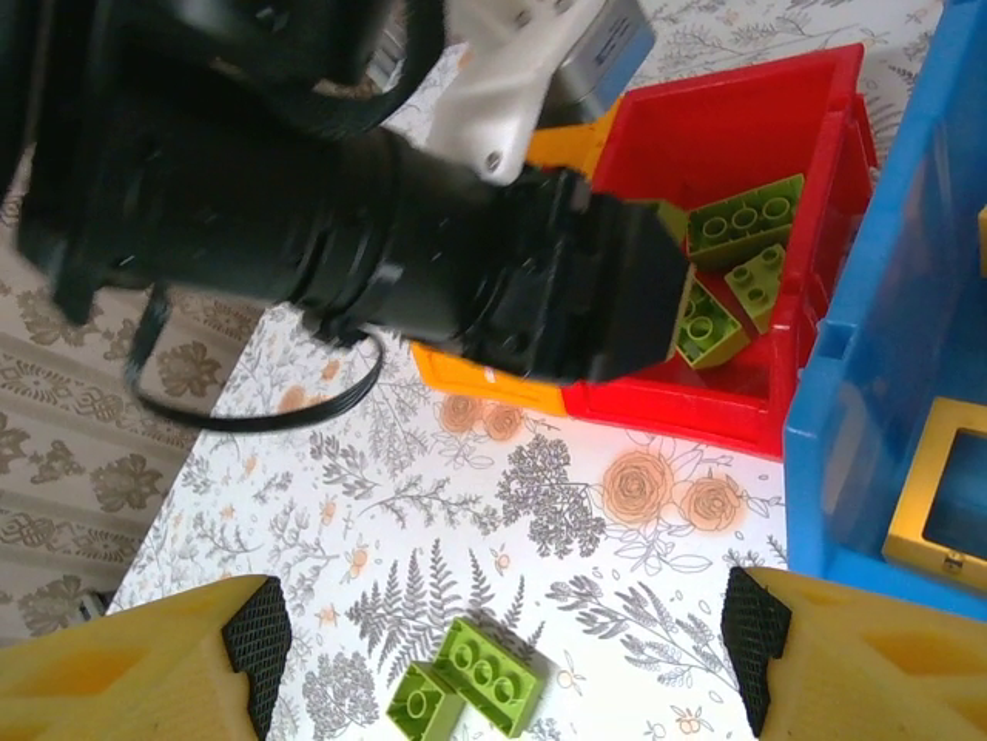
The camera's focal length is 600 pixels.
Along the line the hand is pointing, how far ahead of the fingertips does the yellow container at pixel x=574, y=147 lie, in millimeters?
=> about 335 millimeters
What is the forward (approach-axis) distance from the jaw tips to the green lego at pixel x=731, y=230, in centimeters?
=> about 26 centimeters
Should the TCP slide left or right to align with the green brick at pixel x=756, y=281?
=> right
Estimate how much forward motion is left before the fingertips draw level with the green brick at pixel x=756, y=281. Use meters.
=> about 0.23 meters
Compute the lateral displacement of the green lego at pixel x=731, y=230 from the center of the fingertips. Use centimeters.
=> 13 centimeters right
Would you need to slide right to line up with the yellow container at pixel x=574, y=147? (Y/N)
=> Y
